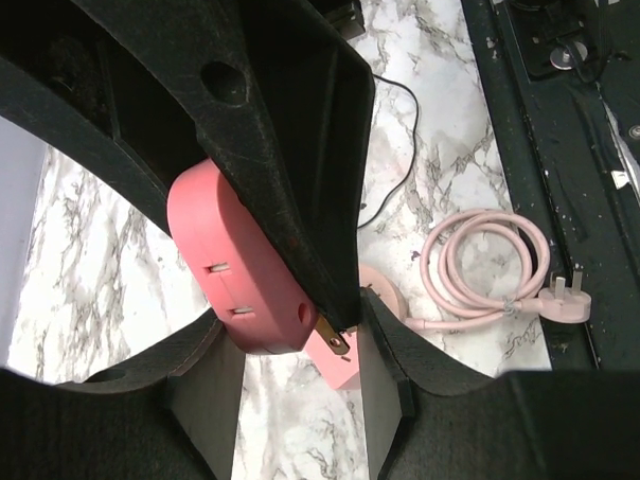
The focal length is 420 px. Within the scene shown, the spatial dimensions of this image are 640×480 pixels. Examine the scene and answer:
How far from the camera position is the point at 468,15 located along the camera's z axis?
1.495ft

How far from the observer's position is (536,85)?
39.9cm

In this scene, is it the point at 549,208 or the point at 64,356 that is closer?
the point at 549,208

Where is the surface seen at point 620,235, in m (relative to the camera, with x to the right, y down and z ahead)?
(0.243, -0.003, 0.332)

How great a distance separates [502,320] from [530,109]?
203 millimetres

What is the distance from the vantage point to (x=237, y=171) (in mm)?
93

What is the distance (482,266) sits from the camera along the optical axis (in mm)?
369

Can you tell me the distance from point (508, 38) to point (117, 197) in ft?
1.796

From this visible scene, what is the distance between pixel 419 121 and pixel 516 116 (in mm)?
95

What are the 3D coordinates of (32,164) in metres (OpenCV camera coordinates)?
(-0.500, -0.131, 0.718)

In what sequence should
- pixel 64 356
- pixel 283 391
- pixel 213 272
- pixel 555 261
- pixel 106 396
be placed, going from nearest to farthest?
pixel 106 396
pixel 213 272
pixel 555 261
pixel 283 391
pixel 64 356

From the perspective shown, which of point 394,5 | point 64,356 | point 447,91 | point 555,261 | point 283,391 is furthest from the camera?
point 64,356

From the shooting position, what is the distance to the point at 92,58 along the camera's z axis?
93 mm

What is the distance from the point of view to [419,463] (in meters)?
0.061

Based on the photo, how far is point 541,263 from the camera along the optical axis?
13.24 inches

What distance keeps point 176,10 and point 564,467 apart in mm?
77

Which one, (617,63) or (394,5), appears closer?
(617,63)

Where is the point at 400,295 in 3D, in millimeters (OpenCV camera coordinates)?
(74, 51, 382)

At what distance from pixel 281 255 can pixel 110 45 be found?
0.209 feet

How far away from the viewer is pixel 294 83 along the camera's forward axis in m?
0.112

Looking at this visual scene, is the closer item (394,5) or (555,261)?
(555,261)

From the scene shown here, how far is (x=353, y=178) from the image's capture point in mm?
130

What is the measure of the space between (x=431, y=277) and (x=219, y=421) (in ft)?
1.026
